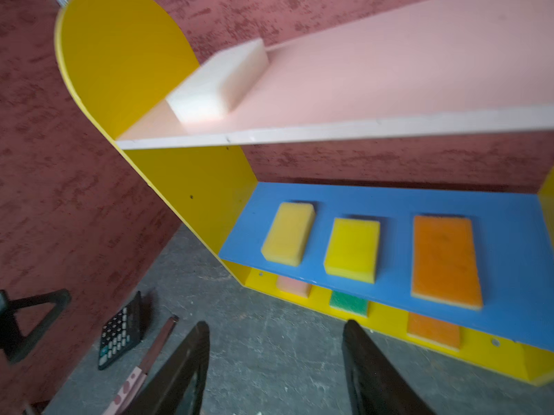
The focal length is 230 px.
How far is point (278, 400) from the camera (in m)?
0.407
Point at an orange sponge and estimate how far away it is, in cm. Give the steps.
Location: (446, 280)
Opposite edges: (446, 303), (450, 217)
Size in the image = sqrt((450 - 446)^2 + (303 - 217)^2) = 86 px
Actual size: about 11.5 cm
Distance = focal length * actual size / size in the image = 230 * 11.5 / 86 = 30.8 cm
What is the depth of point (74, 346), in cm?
65.0
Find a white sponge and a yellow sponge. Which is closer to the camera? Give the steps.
White sponge: pixel (210, 92), depth: about 21.1 cm
Yellow sponge: pixel (284, 245), depth: about 40.0 cm
Comparison: 21.1 < 40.0
Closer to the camera: white sponge
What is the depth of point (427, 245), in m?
0.324
